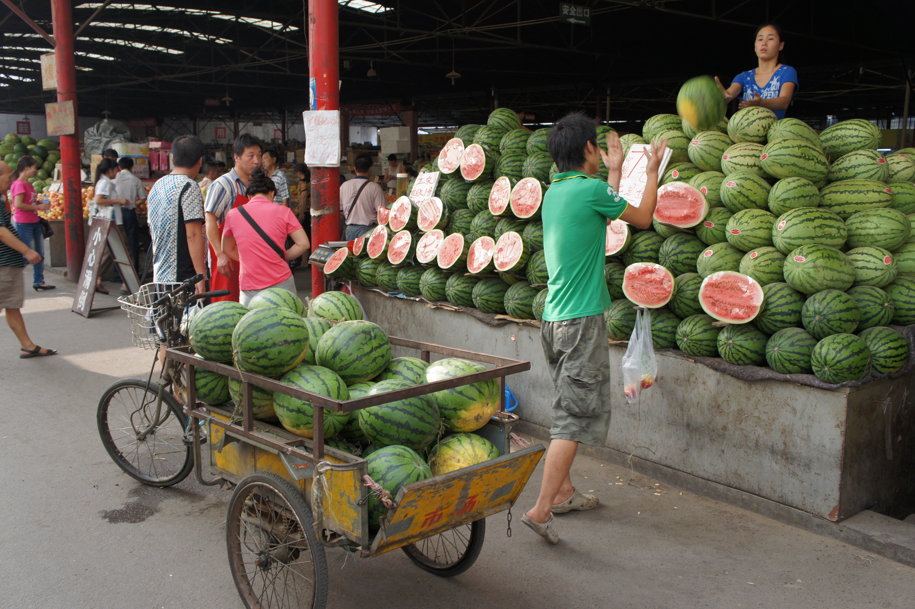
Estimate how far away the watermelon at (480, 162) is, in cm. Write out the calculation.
Edges: (477, 143), (477, 181)
Real size: about 25.5 cm
Size in the image = 181 - 143 = 38 px
Focal length: about 910 px
Depth = focal length * real size / size in the image = 910 * 25.5 / 38 = 610.7 cm
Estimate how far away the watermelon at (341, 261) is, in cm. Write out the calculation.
Edges: (344, 246), (344, 278)
Real size: about 23.9 cm
Size in the image = 278 - 246 = 32 px
Depth = focal length * real size / size in the image = 910 * 23.9 / 32 = 679.7 cm
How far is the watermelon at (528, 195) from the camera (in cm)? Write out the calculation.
Edges: (528, 177), (528, 218)
Real size: about 26.0 cm
Size in the image = 218 - 177 = 41 px
Depth = focal length * real size / size in the image = 910 * 26.0 / 41 = 577.1 cm
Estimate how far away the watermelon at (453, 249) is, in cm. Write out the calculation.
Edges: (453, 233), (453, 271)
Real size: about 24.8 cm
Size in the image = 271 - 233 = 38 px
Depth = focal length * real size / size in the image = 910 * 24.8 / 38 = 593.9 cm
